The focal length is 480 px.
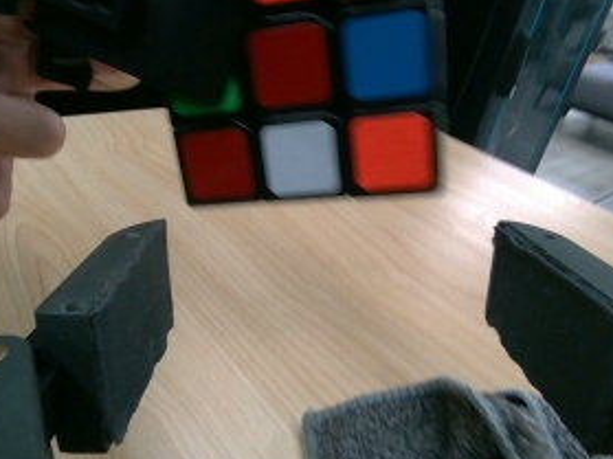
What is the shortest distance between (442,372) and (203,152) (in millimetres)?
193

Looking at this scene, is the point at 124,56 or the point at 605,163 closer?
the point at 124,56

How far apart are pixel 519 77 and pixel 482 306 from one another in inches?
54.61

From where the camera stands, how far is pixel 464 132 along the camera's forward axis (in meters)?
1.412

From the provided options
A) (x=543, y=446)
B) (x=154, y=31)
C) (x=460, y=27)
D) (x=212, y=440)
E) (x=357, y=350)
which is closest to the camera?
(x=154, y=31)

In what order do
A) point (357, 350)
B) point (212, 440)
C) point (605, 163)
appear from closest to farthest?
1. point (212, 440)
2. point (357, 350)
3. point (605, 163)

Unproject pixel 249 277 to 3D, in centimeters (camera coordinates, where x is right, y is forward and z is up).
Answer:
(-3.5, 28.7, -2.9)

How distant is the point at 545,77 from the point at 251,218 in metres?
1.605

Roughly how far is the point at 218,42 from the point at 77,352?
0.197 ft

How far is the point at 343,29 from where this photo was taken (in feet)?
0.307

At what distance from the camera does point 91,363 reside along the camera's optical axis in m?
0.065

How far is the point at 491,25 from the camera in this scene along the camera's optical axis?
1257 millimetres

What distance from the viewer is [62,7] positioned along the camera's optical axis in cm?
8.7

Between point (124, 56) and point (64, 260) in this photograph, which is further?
point (64, 260)

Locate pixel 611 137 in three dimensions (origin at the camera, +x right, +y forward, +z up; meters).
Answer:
(1.979, 3.136, 0.600)

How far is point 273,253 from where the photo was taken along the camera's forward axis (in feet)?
1.023

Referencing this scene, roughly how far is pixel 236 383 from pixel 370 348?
0.245ft

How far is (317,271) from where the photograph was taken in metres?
0.304

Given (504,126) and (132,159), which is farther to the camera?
(504,126)

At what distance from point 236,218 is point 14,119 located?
0.202m

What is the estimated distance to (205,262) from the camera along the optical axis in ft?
0.958

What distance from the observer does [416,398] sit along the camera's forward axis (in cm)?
18.0

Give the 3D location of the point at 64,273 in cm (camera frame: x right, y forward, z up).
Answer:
(-13.5, 26.1, -2.5)
